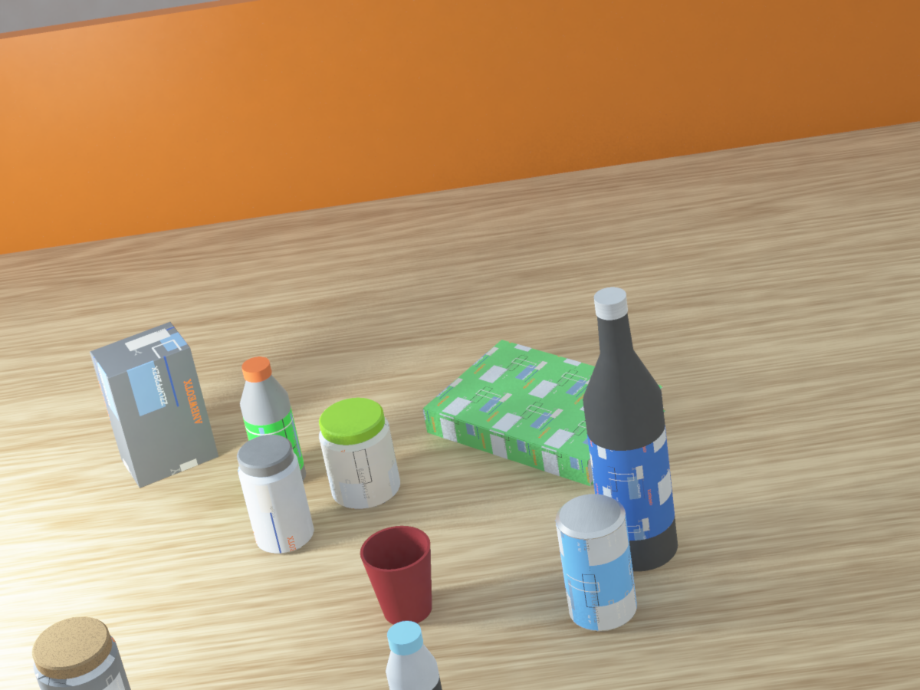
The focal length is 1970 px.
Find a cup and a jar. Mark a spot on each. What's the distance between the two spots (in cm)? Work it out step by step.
Cup: at (400, 572), depth ≈ 189.0 cm
Jar: at (78, 657), depth ≈ 180.7 cm
Difference across the image ≈ 30.1 cm
Depth difference = 189.0 − 180.7 = 8.3 cm
Distance = √(difference across the image² + depth difference²) = √(30.1² + 8.3²) = 31.2 cm
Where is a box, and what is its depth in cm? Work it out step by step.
Location: (155, 404)
Edges: (135, 334), (176, 473)
Span in pixels = √((176 − 135)² + (473 − 334)²) = 145 px
Physical span ≈ 16.4 cm
Depth = focal length × physical span ÷ span in pixels = 1970 × 16.4 ÷ 145 = 222.8 cm
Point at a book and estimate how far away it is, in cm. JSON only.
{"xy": [520, 410], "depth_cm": 216.0}
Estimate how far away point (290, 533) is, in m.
2.044
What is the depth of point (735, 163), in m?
2.623
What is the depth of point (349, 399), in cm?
210.3
